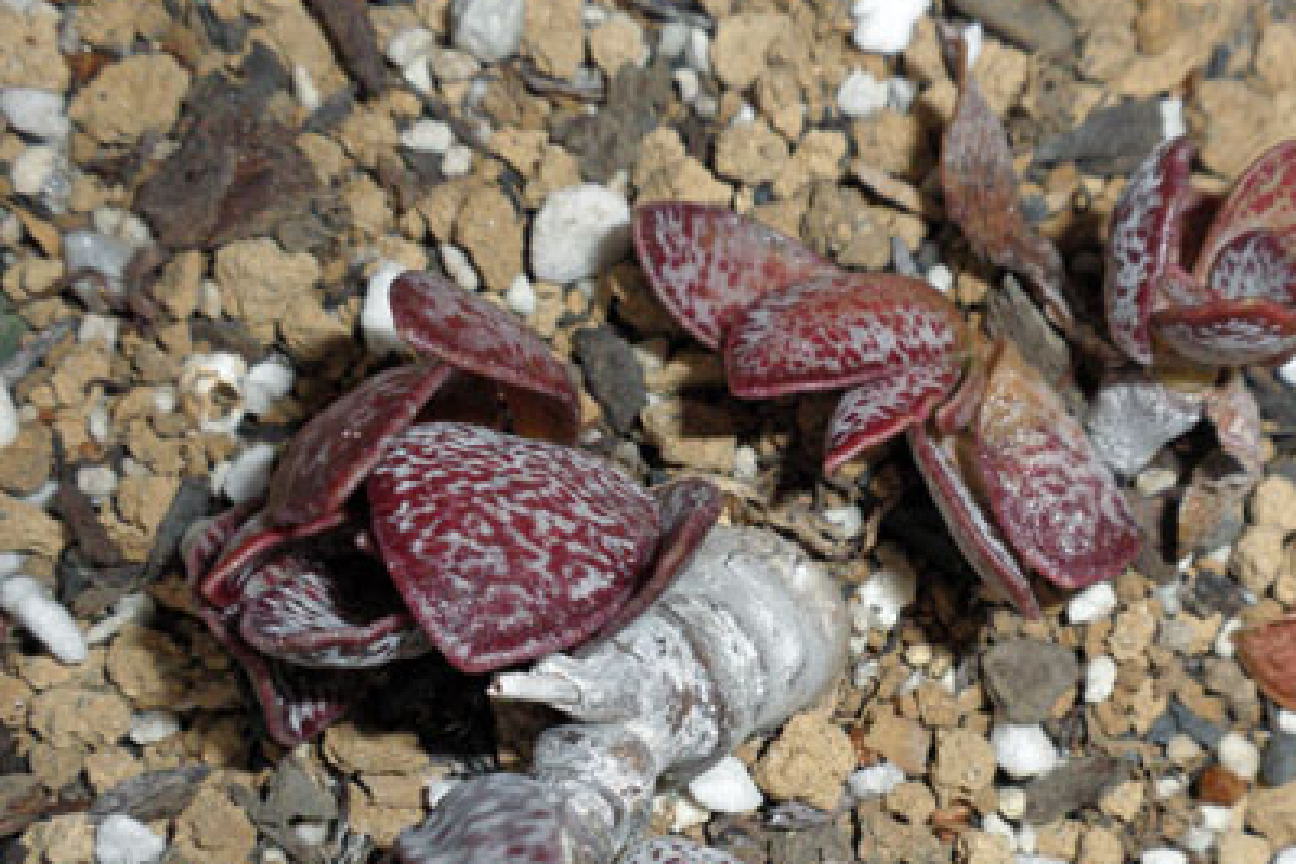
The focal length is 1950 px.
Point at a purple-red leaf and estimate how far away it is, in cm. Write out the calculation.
Location: (508, 540)
Endpoints: (371, 501), (638, 579)
Apparent size = √((638 − 371)² + (579 − 501)²) = 278 px
True size ≈ 1.8 cm
Depth = focal length × true size / apparent size = 1950 × 1.8 / 278 = 12.6 cm
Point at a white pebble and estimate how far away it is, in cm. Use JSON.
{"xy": [579, 232], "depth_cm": 15.8}
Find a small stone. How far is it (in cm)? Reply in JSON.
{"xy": [807, 761], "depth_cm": 15.1}
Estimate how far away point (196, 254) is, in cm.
15.7
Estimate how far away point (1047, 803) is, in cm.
15.6
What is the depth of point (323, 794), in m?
0.152
